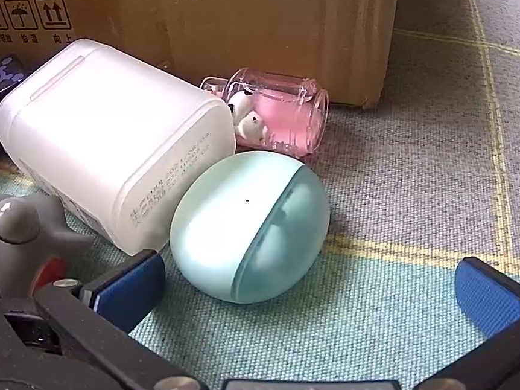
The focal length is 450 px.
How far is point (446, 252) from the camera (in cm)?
16.0
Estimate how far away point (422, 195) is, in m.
0.178
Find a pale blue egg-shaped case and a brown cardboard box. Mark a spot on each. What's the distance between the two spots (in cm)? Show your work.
Pale blue egg-shaped case: pixel (251, 224), depth ≈ 13.9 cm
Brown cardboard box: pixel (200, 6), depth ≈ 17.8 cm
Gap in the image plane ≈ 8.8 cm
Depth gap = 17.8 − 13.9 = 3.9 cm
Total distance = √(gap in the image plane² + depth gap²) = √(8.8² + 3.9²) = 9.6 cm
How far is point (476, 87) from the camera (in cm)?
22.9
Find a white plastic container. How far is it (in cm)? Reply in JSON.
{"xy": [110, 134], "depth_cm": 14.1}
